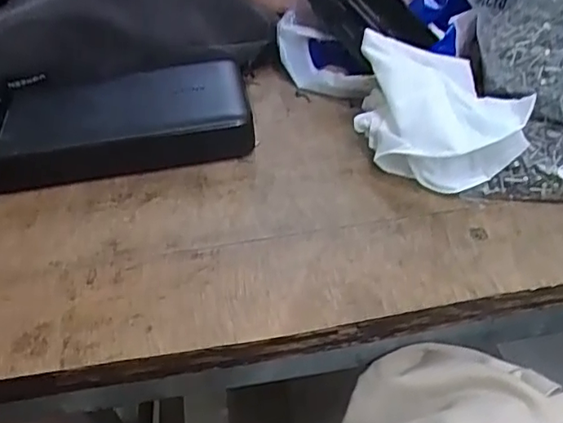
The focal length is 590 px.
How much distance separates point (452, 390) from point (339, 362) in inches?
2.10

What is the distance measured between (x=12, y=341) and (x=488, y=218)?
20.9 cm

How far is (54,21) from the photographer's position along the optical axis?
1.083 feet

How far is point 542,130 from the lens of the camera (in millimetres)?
270

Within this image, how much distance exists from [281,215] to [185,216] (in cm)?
4.6

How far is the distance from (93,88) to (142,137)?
53mm

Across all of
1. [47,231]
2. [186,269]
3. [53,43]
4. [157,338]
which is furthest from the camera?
[53,43]

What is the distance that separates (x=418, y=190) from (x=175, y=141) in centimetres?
12.4

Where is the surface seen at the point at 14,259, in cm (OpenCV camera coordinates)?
(-12.1, 2.2, 26.7)

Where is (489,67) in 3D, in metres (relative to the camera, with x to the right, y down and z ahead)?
(0.104, -0.072, 0.296)

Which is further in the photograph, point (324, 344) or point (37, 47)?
point (37, 47)

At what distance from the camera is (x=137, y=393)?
0.899ft

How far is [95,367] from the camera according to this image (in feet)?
0.733

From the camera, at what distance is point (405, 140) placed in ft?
0.898

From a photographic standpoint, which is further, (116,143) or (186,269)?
(116,143)

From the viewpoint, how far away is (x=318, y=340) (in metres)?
0.232

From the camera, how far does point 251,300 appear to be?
242 mm

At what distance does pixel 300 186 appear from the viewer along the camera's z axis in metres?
0.295

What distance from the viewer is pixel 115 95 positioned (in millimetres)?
327

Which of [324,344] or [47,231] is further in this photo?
[47,231]

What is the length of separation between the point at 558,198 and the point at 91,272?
21.2cm

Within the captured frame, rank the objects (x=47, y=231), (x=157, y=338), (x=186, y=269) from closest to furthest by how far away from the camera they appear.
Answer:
(x=157, y=338) < (x=186, y=269) < (x=47, y=231)

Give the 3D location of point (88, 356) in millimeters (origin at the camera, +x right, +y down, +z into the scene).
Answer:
(-74, 55, 225)
